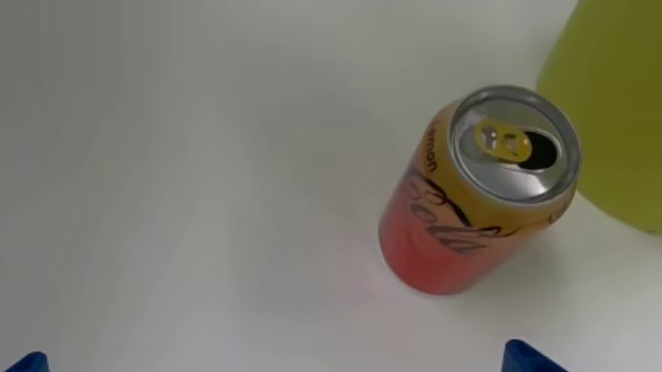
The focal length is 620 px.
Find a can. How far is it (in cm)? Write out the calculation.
Position in the image: (476, 193)
Endpoints: (428, 128), (520, 247)
Size in pixels = √((520 − 428)² + (247 − 128)²) = 150 px
Physical size ≈ 6.5 cm
Distance = focal length × physical size / size in pixels = 620 × 6.5 / 150 = 26.9 cm
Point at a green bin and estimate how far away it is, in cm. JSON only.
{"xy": [615, 87], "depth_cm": 30.7}
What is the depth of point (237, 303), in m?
0.342
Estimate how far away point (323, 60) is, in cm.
41.8
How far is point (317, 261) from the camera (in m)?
0.360
